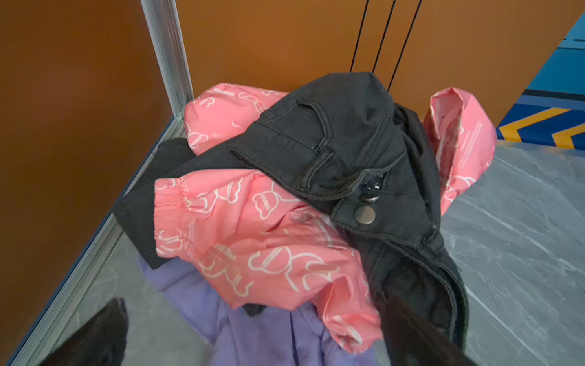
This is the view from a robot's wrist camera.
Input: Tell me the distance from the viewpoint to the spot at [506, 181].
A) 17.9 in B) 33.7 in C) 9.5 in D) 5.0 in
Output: A) 17.9 in
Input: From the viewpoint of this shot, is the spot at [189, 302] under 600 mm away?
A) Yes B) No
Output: A) Yes
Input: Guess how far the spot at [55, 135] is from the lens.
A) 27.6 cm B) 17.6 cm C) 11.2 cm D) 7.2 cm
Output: A) 27.6 cm
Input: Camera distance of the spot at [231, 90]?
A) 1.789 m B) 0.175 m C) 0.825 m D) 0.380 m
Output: D) 0.380 m
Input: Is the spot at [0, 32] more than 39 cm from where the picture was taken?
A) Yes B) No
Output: B) No
